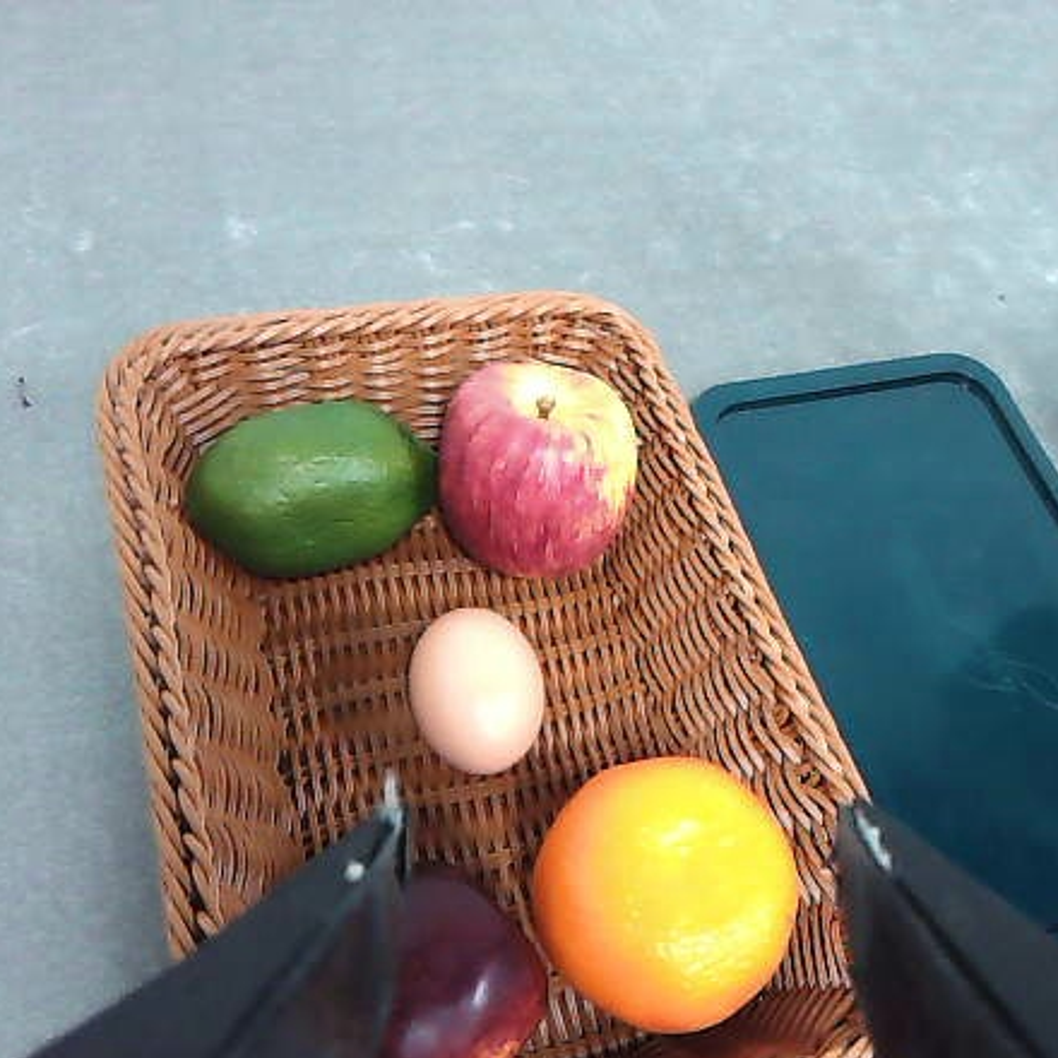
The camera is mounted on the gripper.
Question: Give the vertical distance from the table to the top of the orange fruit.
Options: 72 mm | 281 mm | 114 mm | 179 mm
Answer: 72 mm

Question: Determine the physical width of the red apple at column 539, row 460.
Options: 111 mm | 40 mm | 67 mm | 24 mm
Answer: 67 mm

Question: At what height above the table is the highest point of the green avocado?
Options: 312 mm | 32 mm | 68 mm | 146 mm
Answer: 68 mm

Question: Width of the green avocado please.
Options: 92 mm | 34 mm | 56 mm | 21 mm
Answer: 56 mm

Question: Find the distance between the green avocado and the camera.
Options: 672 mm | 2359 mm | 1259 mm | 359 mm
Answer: 359 mm

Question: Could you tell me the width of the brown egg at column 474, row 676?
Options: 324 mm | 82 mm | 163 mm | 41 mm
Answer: 41 mm

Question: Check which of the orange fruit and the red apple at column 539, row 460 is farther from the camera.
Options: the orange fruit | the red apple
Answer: the red apple

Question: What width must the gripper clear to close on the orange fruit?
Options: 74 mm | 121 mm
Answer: 74 mm

